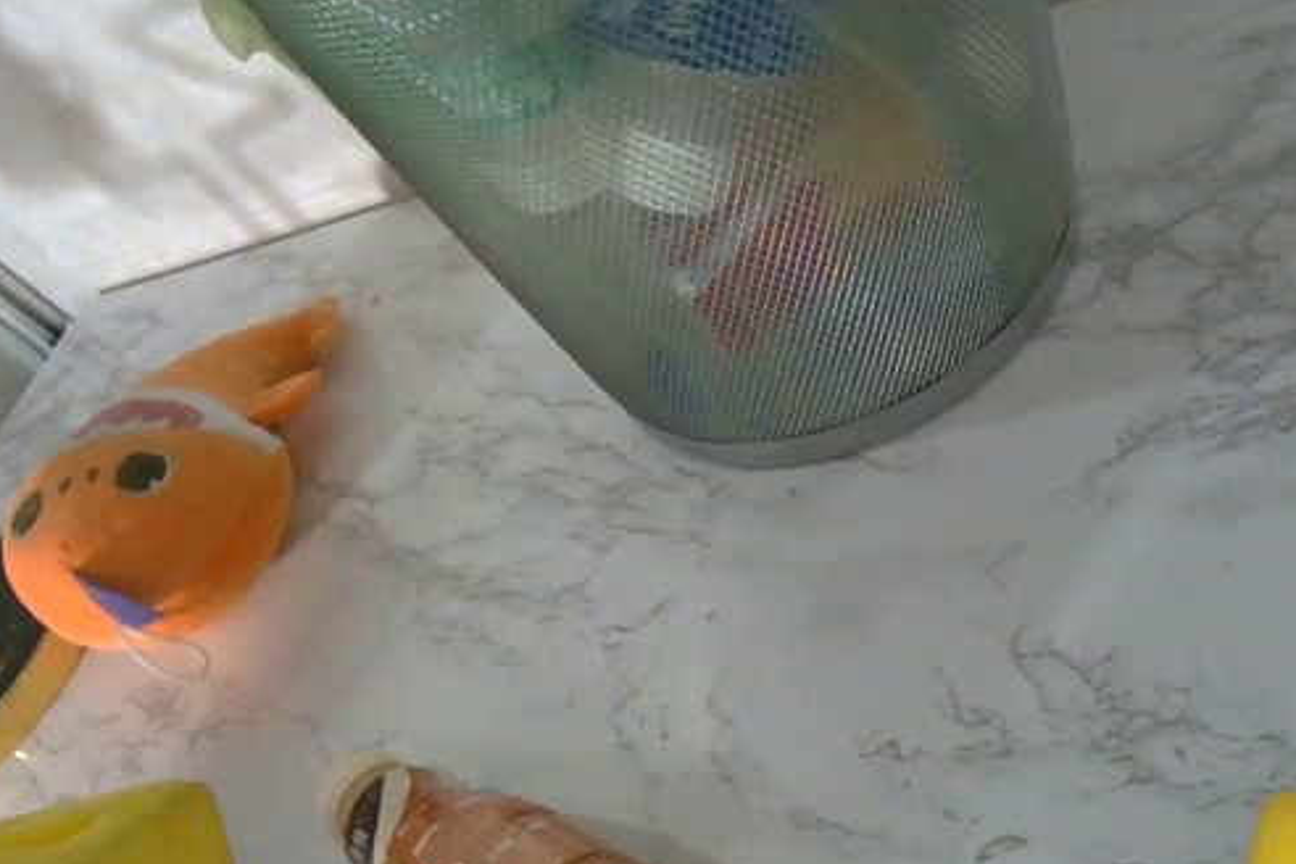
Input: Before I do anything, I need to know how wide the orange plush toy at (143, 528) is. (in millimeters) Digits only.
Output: 102
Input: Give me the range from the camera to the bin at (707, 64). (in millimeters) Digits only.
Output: 253
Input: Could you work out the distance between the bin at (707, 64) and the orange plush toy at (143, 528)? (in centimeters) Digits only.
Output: 31
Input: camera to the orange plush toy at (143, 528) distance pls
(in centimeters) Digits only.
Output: 42
